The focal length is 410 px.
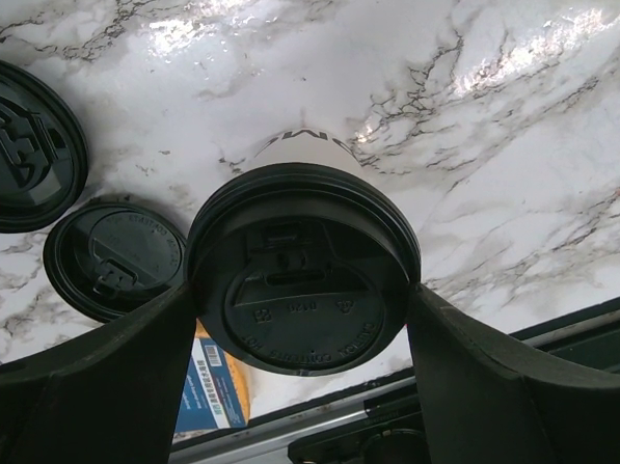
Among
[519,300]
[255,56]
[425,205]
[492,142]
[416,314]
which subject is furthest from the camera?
[519,300]

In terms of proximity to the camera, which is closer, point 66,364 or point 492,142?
point 66,364

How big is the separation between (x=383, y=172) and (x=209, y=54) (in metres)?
0.118

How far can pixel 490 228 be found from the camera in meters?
0.269

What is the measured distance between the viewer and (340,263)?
0.138 meters

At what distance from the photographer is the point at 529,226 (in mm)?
269

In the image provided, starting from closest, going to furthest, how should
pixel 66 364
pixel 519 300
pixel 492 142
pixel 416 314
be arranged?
pixel 66 364 < pixel 416 314 < pixel 492 142 < pixel 519 300

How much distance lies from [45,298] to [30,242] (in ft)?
0.156

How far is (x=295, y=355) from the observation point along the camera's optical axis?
6.29 inches

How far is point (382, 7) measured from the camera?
20.4 cm

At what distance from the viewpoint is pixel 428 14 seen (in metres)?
0.206

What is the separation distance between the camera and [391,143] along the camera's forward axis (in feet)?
0.786

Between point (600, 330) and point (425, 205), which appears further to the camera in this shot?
point (600, 330)

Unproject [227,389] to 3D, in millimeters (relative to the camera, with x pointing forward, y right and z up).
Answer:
(296, -60, -115)

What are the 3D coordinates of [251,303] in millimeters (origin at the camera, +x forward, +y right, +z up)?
(147, -21, -26)

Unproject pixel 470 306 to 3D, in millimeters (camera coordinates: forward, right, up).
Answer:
(303, 122, -57)

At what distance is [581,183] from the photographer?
0.830 ft

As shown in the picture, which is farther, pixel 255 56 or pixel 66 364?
pixel 255 56

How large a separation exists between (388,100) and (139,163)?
0.493 feet

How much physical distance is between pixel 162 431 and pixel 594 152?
0.272m

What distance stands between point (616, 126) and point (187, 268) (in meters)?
0.254

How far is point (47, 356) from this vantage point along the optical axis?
0.263 ft

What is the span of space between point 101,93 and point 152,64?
1.34 inches
